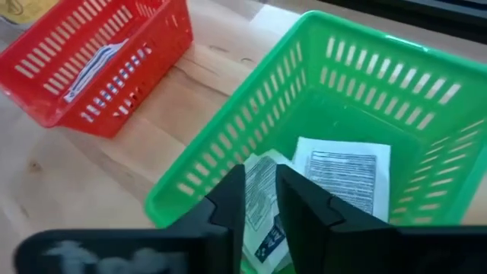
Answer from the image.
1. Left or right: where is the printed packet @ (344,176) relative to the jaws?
right
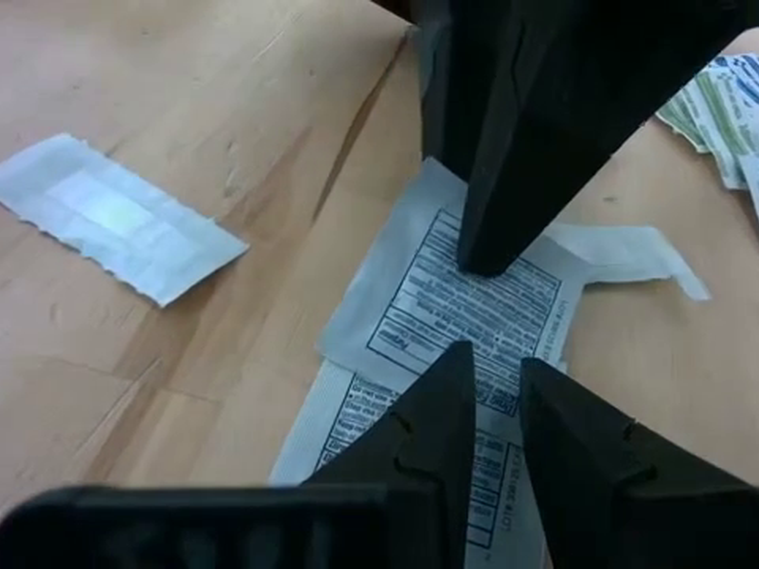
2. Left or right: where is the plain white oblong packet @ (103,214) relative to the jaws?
left
